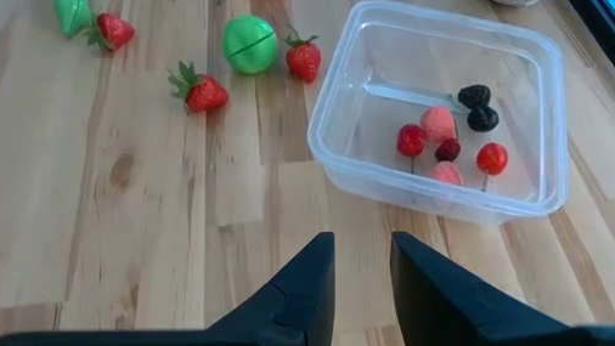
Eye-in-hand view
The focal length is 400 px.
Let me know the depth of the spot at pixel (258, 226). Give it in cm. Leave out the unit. 29.6
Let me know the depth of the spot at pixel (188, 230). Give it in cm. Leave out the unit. 29.4
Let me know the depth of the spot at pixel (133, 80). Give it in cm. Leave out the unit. 36.8
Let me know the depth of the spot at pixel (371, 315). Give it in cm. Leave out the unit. 26.2
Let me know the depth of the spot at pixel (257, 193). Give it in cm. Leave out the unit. 30.9
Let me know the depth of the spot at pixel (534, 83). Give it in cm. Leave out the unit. 35.7
